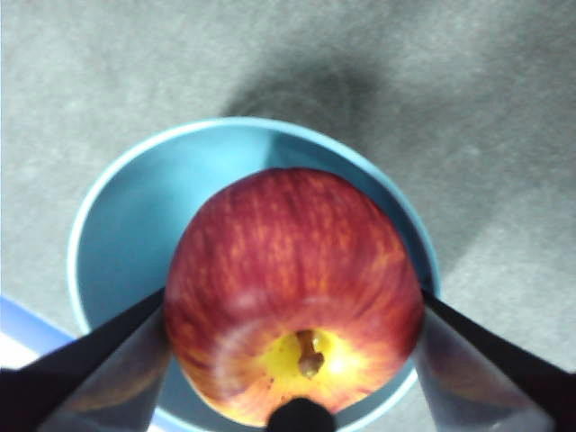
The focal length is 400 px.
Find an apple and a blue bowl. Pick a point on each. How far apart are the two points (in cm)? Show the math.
Apple: pixel (292, 301), depth ~ 8.8 cm
Blue bowl: pixel (135, 215), depth ~ 15.8 cm
Offset across the image ~ 6.4 cm
Depth offset = 15.8 - 8.8 = 7.0 cm
Distance = sqrt(offset across the image**2 + depth offset**2) = sqrt(6.4**2 + 7.0**2) = 9.5 cm
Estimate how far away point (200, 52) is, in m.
0.163
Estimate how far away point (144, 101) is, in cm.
17.2
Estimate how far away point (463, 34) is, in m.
0.150
